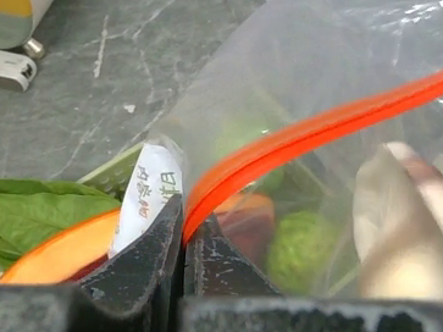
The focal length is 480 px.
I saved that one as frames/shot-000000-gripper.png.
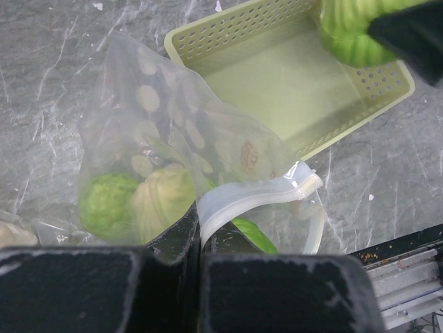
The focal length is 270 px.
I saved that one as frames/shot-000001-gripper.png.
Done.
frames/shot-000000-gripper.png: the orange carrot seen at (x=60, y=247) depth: 34.7 centimeters
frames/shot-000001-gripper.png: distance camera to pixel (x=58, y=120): 35.1 centimeters
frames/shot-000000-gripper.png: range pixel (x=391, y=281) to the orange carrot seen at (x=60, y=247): 26.8 centimeters
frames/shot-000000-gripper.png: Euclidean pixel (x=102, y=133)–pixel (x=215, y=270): 47.3 centimeters
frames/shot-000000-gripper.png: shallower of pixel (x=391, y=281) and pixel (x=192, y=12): Pixel (x=391, y=281)
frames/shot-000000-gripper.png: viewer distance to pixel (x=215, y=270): 9.4 centimeters
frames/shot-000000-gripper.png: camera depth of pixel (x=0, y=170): 52.0 centimeters
